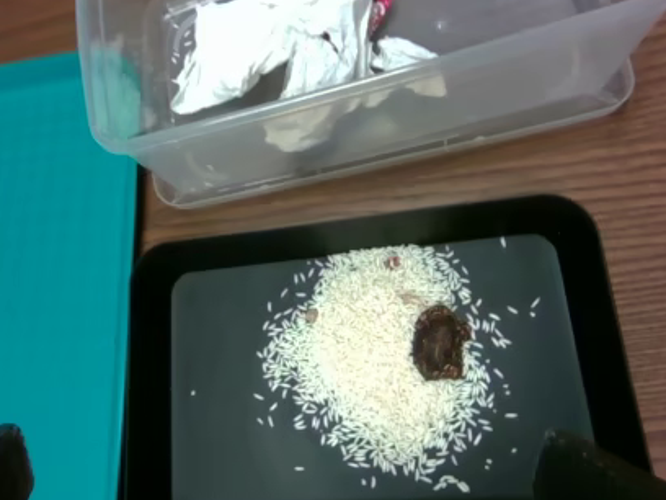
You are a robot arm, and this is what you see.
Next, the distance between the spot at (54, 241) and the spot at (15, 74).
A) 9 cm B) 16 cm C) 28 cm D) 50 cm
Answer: B
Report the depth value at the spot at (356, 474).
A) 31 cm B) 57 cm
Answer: A
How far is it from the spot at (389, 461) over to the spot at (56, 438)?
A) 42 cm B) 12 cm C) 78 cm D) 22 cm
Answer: D
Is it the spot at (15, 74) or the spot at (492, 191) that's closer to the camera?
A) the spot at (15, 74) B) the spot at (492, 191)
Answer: B
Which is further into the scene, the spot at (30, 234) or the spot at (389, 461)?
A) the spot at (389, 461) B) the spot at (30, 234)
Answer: B
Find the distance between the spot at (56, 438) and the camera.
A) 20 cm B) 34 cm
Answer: B
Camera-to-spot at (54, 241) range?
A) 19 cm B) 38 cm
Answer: B
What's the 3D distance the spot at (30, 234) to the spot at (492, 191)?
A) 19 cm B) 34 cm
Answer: B
